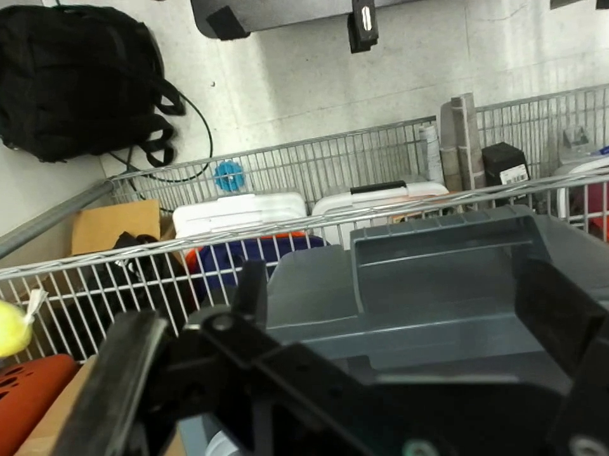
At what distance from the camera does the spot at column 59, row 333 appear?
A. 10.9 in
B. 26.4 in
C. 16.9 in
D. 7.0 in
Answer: B
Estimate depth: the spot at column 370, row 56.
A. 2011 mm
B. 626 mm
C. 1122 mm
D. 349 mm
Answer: C
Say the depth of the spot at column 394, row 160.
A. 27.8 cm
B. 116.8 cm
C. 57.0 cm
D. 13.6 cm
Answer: B
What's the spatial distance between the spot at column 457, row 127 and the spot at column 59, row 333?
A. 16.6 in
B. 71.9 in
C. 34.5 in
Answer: C
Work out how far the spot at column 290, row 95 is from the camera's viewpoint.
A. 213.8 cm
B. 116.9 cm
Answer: B
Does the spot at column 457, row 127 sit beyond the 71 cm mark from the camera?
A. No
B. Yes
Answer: B
